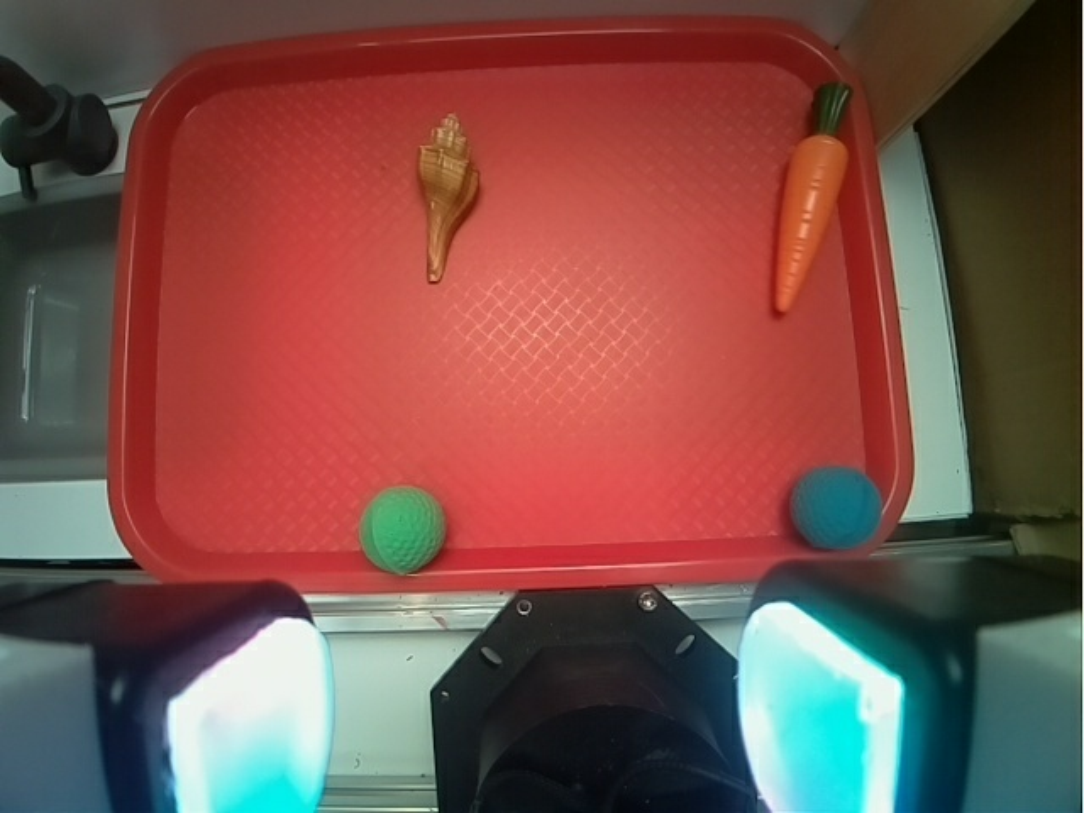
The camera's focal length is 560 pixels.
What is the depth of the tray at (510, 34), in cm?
31.1
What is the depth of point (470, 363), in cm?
31.0
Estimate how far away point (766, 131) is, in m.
0.318
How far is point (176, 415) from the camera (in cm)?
30.8
